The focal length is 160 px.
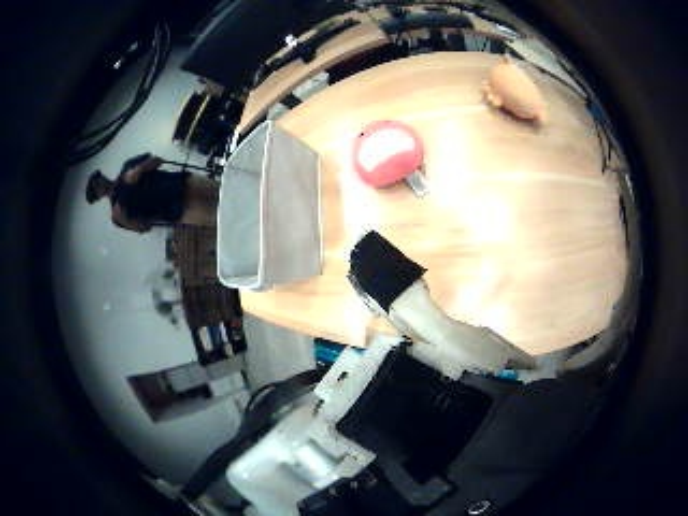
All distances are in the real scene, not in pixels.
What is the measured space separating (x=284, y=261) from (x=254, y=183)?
0.34 metres

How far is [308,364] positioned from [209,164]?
314.1 cm

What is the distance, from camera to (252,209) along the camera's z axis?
448mm

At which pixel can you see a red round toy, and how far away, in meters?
(390, 153), 0.209 meters

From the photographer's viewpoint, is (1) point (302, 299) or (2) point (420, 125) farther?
(1) point (302, 299)

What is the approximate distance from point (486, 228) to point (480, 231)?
0.01m

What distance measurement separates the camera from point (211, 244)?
1.79 meters

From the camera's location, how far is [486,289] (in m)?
0.20

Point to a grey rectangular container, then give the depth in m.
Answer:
(274, 205), 0.265 m

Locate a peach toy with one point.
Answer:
(512, 87)

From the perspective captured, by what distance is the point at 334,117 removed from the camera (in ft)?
1.18

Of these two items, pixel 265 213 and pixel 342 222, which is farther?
pixel 342 222

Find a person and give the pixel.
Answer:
(151, 194)

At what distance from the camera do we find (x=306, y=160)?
1.123 feet

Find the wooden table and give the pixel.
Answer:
(517, 216)

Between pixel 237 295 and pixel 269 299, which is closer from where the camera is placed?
pixel 269 299

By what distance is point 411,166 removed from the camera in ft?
0.73

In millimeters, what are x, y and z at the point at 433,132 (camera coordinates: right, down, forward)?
(174, -235, 239)

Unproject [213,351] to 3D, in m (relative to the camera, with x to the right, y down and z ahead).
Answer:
(-1.939, 1.472, 1.770)

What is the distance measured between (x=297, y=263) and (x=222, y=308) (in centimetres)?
233.3

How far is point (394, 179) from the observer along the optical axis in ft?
0.81

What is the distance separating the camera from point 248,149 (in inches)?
13.28
